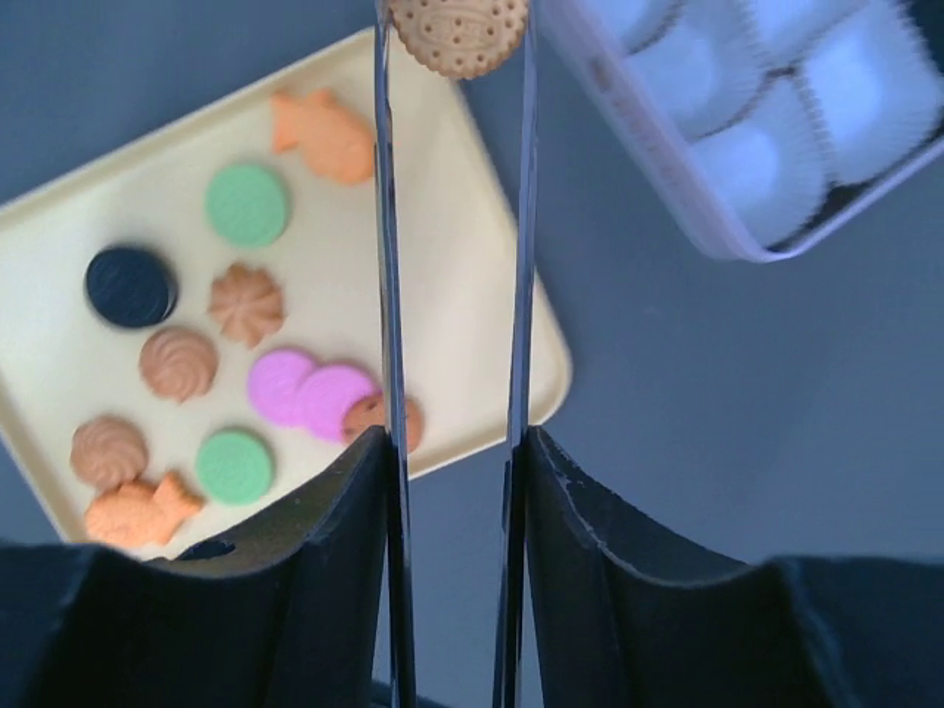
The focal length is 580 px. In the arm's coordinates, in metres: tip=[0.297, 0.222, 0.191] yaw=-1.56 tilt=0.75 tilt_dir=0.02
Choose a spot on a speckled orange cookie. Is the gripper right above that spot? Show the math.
Speckled orange cookie: at (460, 37)
Where the gripper would land: (463, 358)
Gap right in the picture ≈ -0.002 m
Gap up in the picture ≈ 0.123 m
Picture right, in the arm's axes = (cos(yaw), sin(yaw)) = (cos(-1.56), sin(-1.56)) = (0.011, -1.000)
Picture up, in the arm's axes = (-sin(yaw), cos(yaw)) = (1.000, 0.011)
Move = gap right × picture right + gap up × picture up = -0.002 × (0.011, -1.000) + 0.123 × (1.000, 0.011) = (0.123, 0.003) m
Target = tip + move = (0.297, 0.222) + (0.123, 0.003) = (0.420, 0.225) m
Distance to move = √(0.123² + 0.003²) = 0.123 m
Lined up (within 0.02 m)? 0.123 ≥ 0.02, so no
